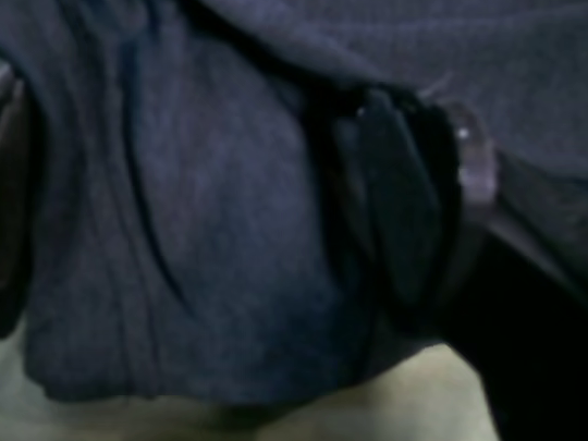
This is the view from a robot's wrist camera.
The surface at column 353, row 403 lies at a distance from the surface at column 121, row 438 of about 0.052 metres.
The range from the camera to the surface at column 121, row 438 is 0.121 metres.
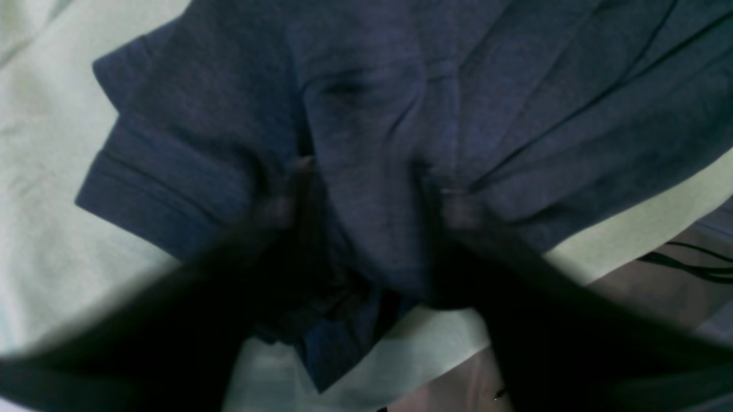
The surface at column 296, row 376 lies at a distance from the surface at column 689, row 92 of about 0.224 metres.
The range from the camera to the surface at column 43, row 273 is 0.141 metres.
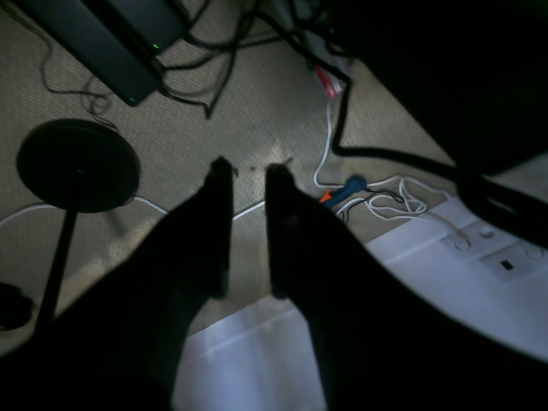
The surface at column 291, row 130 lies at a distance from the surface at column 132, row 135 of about 0.287 metres.
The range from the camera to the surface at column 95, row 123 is 0.484 metres.
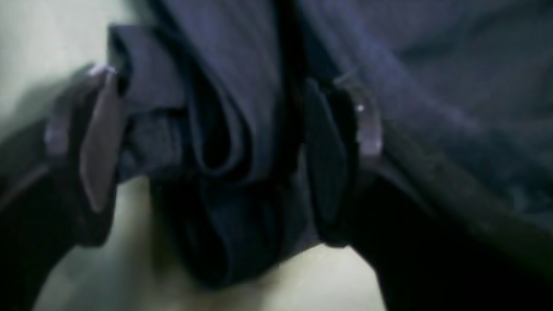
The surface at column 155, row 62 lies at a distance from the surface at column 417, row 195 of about 0.074 metres.
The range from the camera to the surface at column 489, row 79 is 0.186 metres.
